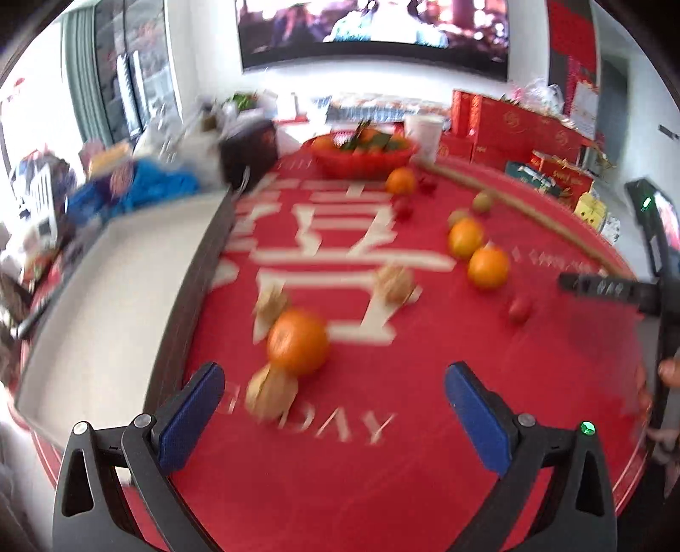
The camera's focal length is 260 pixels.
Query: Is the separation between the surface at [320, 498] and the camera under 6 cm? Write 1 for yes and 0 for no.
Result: 0
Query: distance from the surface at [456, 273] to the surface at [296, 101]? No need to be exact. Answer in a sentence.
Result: I get 181 cm.
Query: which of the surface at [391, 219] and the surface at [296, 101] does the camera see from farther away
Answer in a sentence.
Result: I think the surface at [296, 101].
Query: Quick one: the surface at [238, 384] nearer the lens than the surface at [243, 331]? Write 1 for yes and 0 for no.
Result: 1
